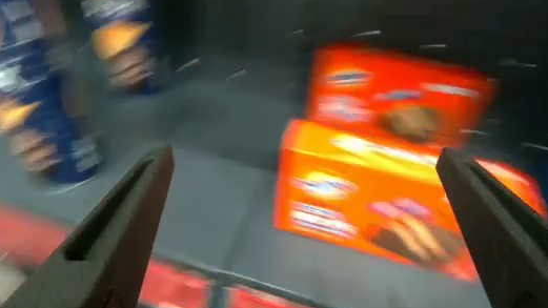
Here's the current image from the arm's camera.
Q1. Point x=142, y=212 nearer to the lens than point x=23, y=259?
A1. yes

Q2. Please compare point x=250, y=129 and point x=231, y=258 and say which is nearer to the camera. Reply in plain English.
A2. Point x=250, y=129 and point x=231, y=258 differ in depth, and the closer of them is point x=231, y=258.

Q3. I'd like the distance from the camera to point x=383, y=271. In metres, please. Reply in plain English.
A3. The distance between the camera and point x=383, y=271 comes out to 0.289 meters.

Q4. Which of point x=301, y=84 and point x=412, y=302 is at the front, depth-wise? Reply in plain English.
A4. Of point x=301, y=84 and point x=412, y=302, the shallower in depth is point x=412, y=302.

